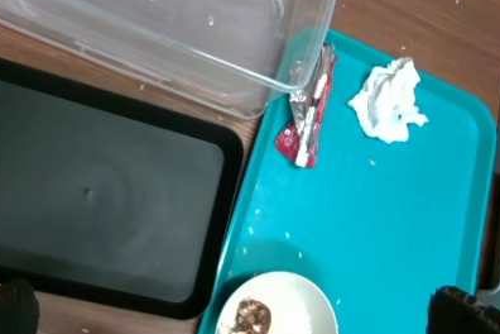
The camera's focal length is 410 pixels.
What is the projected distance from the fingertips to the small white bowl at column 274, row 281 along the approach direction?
24.0 cm
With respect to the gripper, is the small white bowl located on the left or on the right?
right
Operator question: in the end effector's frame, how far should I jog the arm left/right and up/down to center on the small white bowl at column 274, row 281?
right by 4.0 cm / down by 21.7 cm
